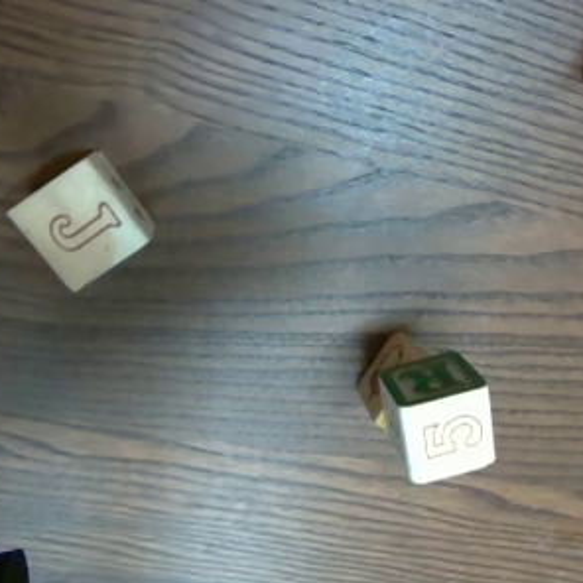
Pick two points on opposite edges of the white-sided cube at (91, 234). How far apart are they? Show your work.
Actual size ≈ 3.0 cm
Opposite edges: (53, 179), (114, 266)
Apparent size = √((114 − 53)² + (266 − 179)²) = 106 px
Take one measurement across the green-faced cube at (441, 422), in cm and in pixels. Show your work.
Actual size ≈ 4.1 cm
Opposite edges: (425, 360), (456, 476)
Apparent size = √((456 − 425)² + (476 − 360)²) = 120 px
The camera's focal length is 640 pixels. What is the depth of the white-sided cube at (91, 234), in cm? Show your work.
Depth = focal length × actual size ÷ apparent size = 640 × 3.0 ÷ 106 = 18.1 cm
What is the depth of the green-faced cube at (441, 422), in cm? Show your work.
Depth = focal length × actual size ÷ apparent size = 640 × 4.1 ÷ 120 = 21.9 cm
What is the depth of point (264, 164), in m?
0.224
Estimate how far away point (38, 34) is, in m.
0.197
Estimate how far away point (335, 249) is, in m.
0.240
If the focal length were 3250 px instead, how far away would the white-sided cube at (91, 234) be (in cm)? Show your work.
Depth = focal length × actual size ÷ apparent size = 3250 × 3.0 ÷ 106 = 92.0 cm
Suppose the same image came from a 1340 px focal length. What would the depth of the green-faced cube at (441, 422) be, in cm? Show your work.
Depth = focal length × actual size ÷ apparent size = 1340 × 4.1 ÷ 120 = 45.8 cm
